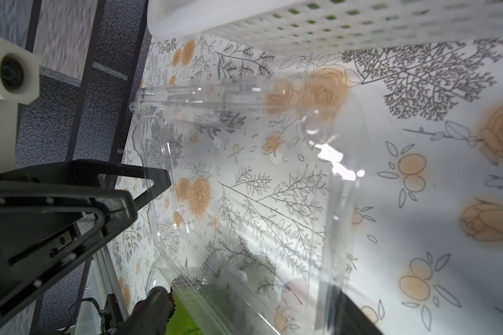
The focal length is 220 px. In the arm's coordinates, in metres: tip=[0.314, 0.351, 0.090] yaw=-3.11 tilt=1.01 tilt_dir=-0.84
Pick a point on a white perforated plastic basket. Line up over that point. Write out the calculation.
White perforated plastic basket: at (444, 10)
Where the gripper would land: (327, 276)
Offset right in the image ~ 0.079 m
Offset up in the image ~ 0.104 m
Image right, in the arm's axes = (cos(yaw), sin(yaw)) = (cos(-3.11), sin(-3.11)) = (-1.000, -0.032)
Image up, in the arm's axes = (-sin(yaw), cos(yaw)) = (0.032, -1.000)
Move = offset right * image right + offset up * image up = 0.079 * (-1.000, -0.032) + 0.104 * (0.032, -1.000) = (-0.076, -0.107) m
Target = tip + move = (0.314, 0.351) + (-0.076, -0.107) = (0.238, 0.244) m
Distance to move = sqrt((-0.076)**2 + (-0.107)**2) = 0.131 m
Already lined up (within 0.02 m)? 0.131 >= 0.02, so no
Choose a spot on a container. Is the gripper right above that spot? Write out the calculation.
Container: at (263, 161)
Where the gripper would land: (327, 276)
Offset right in the image ~ -0.050 m
Offset up in the image ~ 0.085 m
Image right, in the arm's axes = (cos(yaw), sin(yaw)) = (cos(-3.11), sin(-3.11)) = (-1.000, -0.032)
Image up, in the arm's axes = (-sin(yaw), cos(yaw)) = (0.032, -1.000)
Move = offset right * image right + offset up * image up = -0.050 * (-1.000, -0.032) + 0.085 * (0.032, -1.000) = (0.053, -0.083) m
Target = tip + move = (0.314, 0.351) + (0.053, -0.083) = (0.367, 0.268) m
Distance to move = sqrt(0.053**2 + (-0.083)**2) = 0.098 m
Lined up (within 0.02 m)? 0.098 >= 0.02, so no
